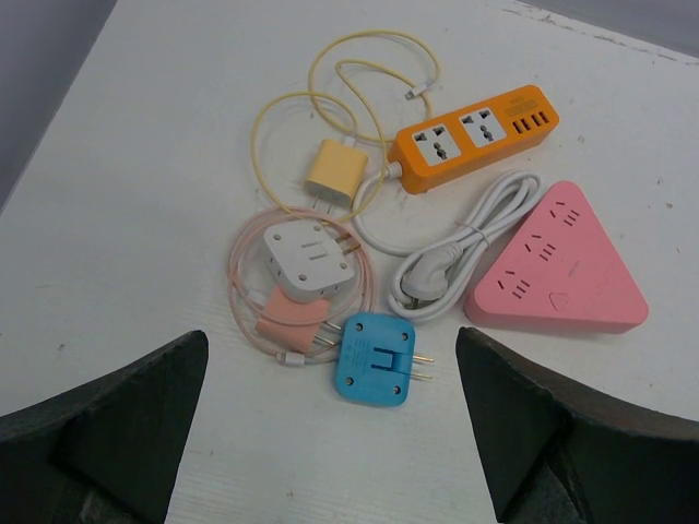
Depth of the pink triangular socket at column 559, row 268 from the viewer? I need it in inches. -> 13.1 inches
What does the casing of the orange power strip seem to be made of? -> Hard plastic
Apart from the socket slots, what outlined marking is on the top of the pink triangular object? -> It has a small heart-like outline near its lower edge.
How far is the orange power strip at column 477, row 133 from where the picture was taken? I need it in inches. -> 14.5 inches
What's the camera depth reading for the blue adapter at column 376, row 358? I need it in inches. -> 12.2 inches
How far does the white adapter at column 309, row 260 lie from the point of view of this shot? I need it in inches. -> 12.2 inches
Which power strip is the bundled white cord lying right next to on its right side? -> The bundled white cord lies next to the pink triangular power strip.
